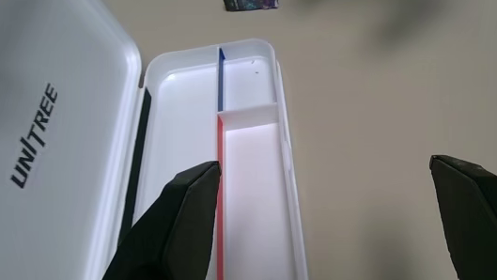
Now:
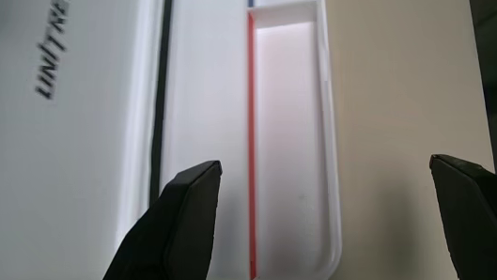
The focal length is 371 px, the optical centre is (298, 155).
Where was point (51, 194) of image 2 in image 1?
hidden
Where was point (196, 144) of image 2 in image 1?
[280, 243]
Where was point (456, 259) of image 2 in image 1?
on the gripper
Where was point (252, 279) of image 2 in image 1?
out of view
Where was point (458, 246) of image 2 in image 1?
on the gripper
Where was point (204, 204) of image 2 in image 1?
on the gripper
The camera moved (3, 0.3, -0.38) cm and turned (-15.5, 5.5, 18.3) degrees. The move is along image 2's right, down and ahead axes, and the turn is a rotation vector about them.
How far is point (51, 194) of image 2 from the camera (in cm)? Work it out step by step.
Same point in image 1: hidden, so can't triangulate
Depth ≈ 13.0 cm
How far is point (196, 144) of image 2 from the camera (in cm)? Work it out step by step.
Same point in image 1: (280, 243)
Lens distortion: small
With the camera's turn undone = (280, 243) rotated by (15.5, -5.5, -18.3) degrees = (258, 150)
Shift in x = 258 − 196 = 62 px
Pixels from centre = 258 − 298 = -40 px
Depth = (focal length × move right − pixels from centre × move ahead) ÷ shift = (371 × 3 − (-40) × (-0.38)) ÷ 62 = (1113 − 15.2) ÷ 62 = 1097.8 ÷ 62 = 17.7 cm
